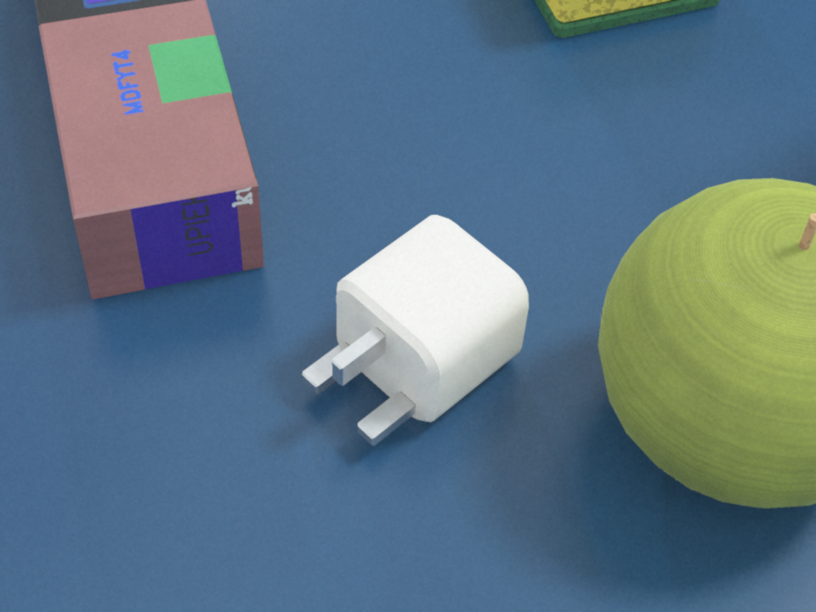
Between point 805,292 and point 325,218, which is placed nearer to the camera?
point 805,292

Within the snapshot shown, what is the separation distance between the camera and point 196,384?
39.6 cm

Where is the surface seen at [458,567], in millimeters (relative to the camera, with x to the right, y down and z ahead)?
(13, 66, 365)

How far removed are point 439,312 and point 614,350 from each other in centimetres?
4.7

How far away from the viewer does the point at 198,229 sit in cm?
40.0

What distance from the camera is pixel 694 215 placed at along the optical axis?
0.347m

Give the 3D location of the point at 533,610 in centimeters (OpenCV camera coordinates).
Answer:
(3.1, 7.6, 35.9)

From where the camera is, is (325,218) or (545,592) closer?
(545,592)

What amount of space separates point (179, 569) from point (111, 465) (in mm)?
36

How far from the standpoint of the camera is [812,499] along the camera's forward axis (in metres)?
0.347

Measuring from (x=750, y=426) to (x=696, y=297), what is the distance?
0.032 meters

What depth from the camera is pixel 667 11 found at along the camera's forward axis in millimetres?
490

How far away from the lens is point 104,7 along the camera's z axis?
43.2 centimetres

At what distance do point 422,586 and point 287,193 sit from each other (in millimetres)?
136

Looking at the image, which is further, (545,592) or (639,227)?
(639,227)

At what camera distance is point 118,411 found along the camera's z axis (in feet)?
1.278

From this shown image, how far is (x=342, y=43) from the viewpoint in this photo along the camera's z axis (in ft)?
1.572

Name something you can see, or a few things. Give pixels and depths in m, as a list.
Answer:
- plug [423, 324]: 0.367 m
